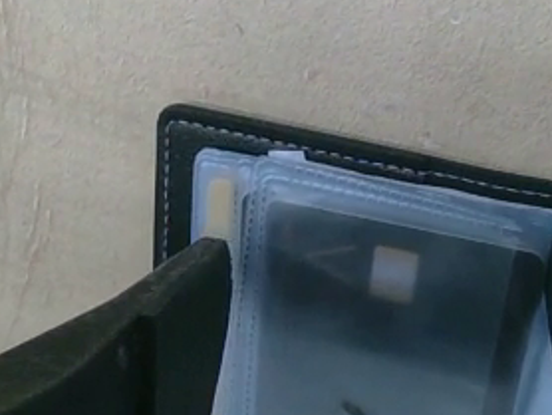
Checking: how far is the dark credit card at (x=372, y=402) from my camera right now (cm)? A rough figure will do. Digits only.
16

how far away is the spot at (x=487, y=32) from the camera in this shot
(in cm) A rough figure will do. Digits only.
14

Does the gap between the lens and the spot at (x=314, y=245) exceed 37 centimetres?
no

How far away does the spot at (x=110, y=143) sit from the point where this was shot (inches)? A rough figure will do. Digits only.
7

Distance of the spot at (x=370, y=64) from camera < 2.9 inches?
no

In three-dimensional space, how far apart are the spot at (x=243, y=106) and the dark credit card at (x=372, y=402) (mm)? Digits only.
67

